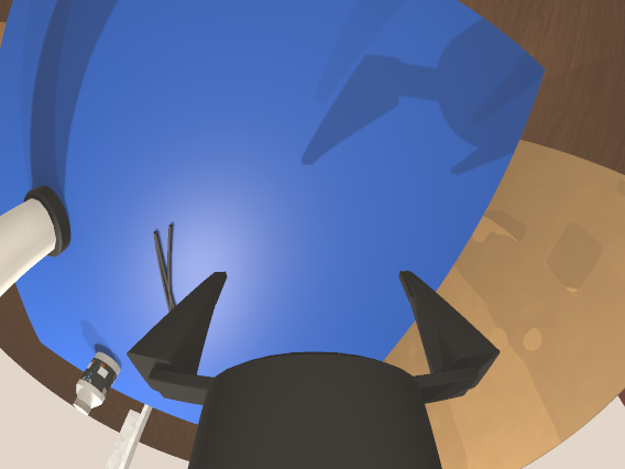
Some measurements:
Prompt: Give the depth of the bottle at pixel (96, 382) relative to the camera.
(A) 28.9 centimetres (B) 13.3 centimetres
Response: (A) 28.9 centimetres

Prompt: Depth to the point at (306, 9), please.
(A) 25.3 centimetres (B) 71.0 centimetres (C) 42.4 centimetres (D) 15.1 centimetres
Response: (D) 15.1 centimetres

Prompt: the point at (319, 102) vs the point at (613, 153), which is further away
(A) the point at (319, 102) (B) the point at (613, 153)
Response: (B) the point at (613, 153)

Prompt: the depth at the point at (517, 90)?
(A) 16.5 centimetres (B) 9.5 centimetres
Response: (A) 16.5 centimetres

Prompt: Can you tell how far the point at (326, 205) is from the camera?
(A) 114.9 centimetres (B) 66.1 centimetres (C) 38.0 centimetres (D) 21.9 centimetres
Response: (D) 21.9 centimetres

Prompt: What's the depth of the point at (117, 86) in this frame?
(A) 17.1 centimetres (B) 7.9 centimetres (C) 3.6 centimetres (D) 37.3 centimetres
Response: (A) 17.1 centimetres

